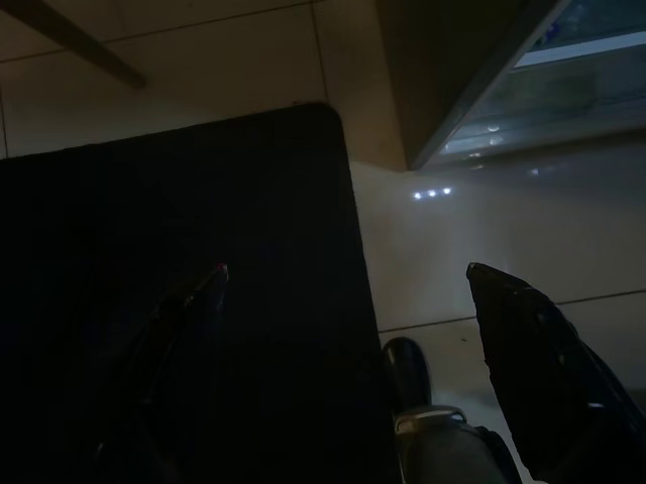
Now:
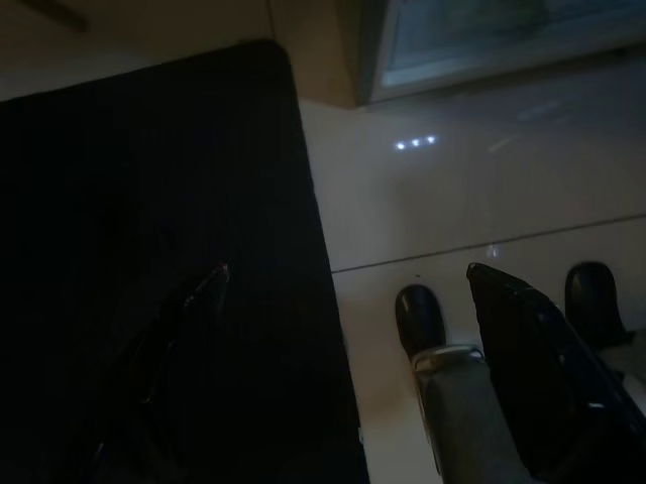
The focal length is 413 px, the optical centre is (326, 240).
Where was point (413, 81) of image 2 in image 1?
[469, 150]
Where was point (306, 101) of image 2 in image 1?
[357, 162]
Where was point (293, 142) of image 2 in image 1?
[344, 201]
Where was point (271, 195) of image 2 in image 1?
[321, 252]
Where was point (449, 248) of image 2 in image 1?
hidden
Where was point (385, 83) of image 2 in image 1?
[444, 150]
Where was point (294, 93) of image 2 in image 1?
[346, 154]
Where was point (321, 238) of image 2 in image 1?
[371, 296]
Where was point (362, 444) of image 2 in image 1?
out of view
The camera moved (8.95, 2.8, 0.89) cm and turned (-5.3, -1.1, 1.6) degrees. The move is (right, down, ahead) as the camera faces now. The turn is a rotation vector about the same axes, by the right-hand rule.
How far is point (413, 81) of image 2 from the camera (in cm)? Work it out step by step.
Match in image 1: (469, 150)
Lens distortion: small
Without the rotation = (469, 150) rotated by (5.3, 1.1, -1.6) degrees = (479, 104)
Parallax in x = 479 - 413 = 66 px
Pixels from centre = 479 - 326 = 153 px
Depth = (focal length * move right - pixels from centre * move ahead) / parallax = (413 * 8.95 - 153 * 0.89) / 66 = (3696.35 - 136.17) / 66 = 3560.18 / 66 = 53.9 cm
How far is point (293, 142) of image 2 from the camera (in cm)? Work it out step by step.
Match in image 1: (344, 201)
Lens distortion: small
Without the rotation = (344, 201) rotated by (5.3, 1.1, -1.6) degrees = (351, 161)
Parallax in x = 351 - 293 = 58 px
Pixels from centre = 351 - 326 = 25 px
Depth = (focal length * move right - pixels from centre * move ahead) / parallax = (413 * 8.95 - 25 * 0.89) / 58 = (3696.35 - 22.25) / 58 = 3674.1 / 58 = 63.3 cm
